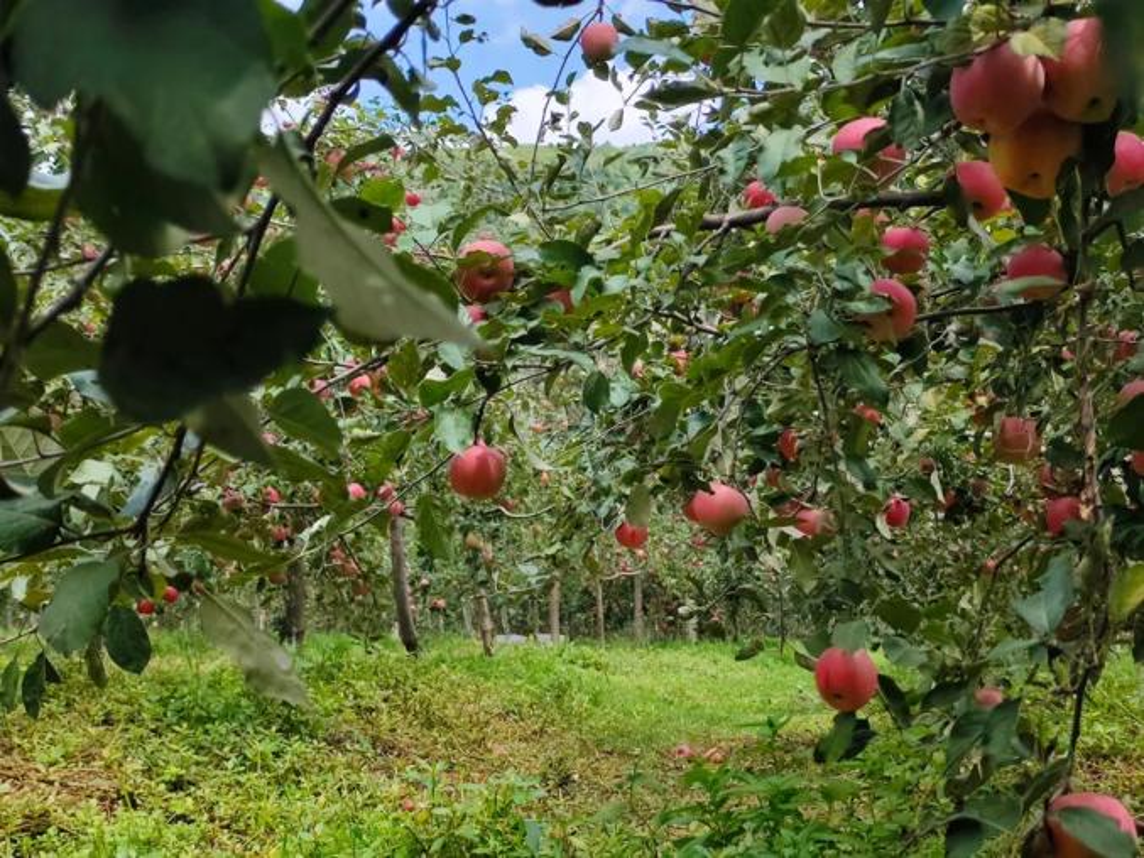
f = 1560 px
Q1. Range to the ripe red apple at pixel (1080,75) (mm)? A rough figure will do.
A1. Approximately 1144mm

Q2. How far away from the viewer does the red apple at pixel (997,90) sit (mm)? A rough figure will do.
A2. Approximately 1172mm

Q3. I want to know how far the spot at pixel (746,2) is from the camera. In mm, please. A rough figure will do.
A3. Approximately 1221mm

